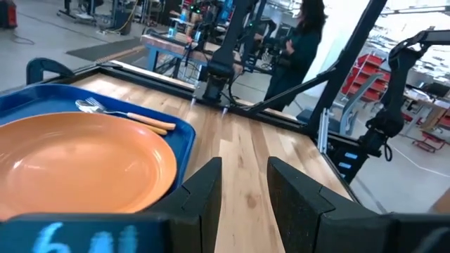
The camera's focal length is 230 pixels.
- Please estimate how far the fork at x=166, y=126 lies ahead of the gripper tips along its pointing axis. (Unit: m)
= 0.39
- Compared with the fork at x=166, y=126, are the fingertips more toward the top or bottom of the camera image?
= bottom
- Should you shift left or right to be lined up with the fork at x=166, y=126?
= left
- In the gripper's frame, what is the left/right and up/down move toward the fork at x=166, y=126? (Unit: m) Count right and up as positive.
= -0.15, -0.12
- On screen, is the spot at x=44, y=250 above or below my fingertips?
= below
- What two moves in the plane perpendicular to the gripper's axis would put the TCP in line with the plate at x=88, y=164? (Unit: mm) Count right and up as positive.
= -225, -115
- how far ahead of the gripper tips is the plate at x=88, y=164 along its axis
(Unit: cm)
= 21
